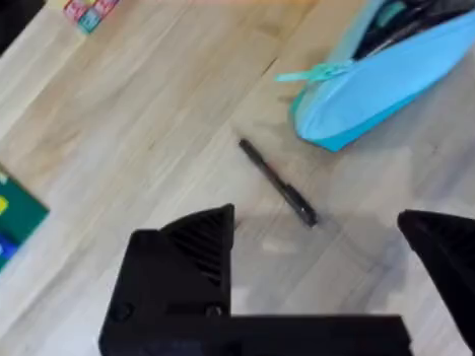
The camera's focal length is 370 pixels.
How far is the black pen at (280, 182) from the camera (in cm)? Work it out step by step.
True span ≈ 12.6 cm
Endpoints: (244, 139), (315, 223)
Span in pixels = √((315 - 244)² + (223 - 139)²) = 110 px
Distance = focal length × true span / span in pixels = 370 × 12.6 / 110 = 42.4 cm
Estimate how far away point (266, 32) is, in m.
0.46
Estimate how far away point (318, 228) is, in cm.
40.7
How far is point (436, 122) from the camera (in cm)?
41.3
